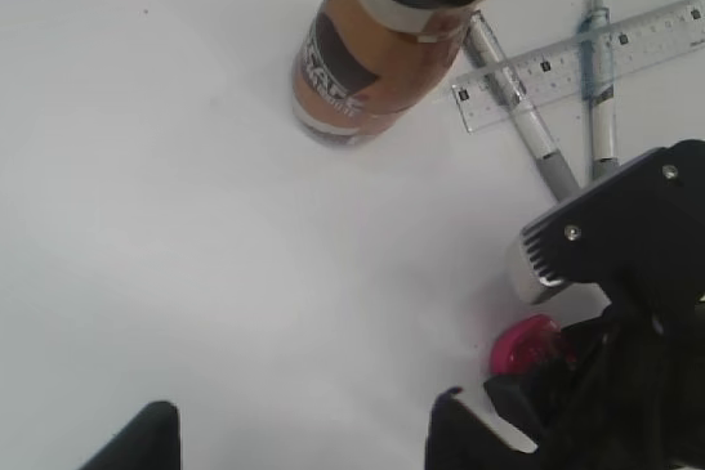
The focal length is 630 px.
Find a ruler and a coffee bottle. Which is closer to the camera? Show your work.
Ruler: at (666, 32), depth ~ 35.8 cm
Coffee bottle: at (379, 48), depth ~ 22.8 cm
Comparison: 22.8 < 35.8
Answer: coffee bottle
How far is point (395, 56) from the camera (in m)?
0.229
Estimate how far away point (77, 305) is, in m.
0.299
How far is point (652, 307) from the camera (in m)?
0.201
